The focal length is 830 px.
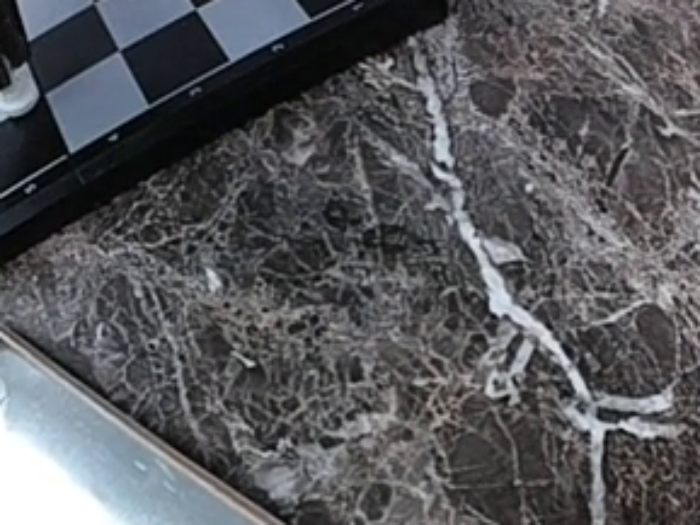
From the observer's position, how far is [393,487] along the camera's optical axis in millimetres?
224

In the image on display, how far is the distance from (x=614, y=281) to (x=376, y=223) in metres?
0.076

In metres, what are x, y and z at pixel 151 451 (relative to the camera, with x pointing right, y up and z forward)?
(-0.059, -0.055, 0.235)

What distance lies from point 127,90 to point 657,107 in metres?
0.182

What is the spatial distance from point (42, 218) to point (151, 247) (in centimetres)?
4.0

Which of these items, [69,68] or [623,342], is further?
[69,68]

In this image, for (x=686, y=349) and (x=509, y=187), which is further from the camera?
(x=509, y=187)

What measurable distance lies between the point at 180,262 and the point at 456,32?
0.128 metres

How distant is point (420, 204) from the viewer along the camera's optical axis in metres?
0.262

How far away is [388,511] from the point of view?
0.221m

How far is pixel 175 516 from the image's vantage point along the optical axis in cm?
22.6

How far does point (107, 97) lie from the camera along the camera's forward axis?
28.0 cm

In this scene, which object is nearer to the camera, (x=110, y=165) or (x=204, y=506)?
(x=204, y=506)

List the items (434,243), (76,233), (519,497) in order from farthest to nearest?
(76,233), (434,243), (519,497)

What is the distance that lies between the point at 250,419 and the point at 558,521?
93mm

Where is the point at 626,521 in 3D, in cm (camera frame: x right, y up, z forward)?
(7.5, -7.0, 21.0)

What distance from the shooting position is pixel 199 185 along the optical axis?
10.92 inches

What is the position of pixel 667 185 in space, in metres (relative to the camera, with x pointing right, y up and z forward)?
(0.102, 0.026, 0.253)

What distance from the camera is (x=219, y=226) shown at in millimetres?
269

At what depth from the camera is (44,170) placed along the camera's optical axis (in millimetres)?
270

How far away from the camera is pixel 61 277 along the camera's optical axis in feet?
0.884

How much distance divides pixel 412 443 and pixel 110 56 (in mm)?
175

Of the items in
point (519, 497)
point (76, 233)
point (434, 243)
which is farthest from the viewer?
point (76, 233)
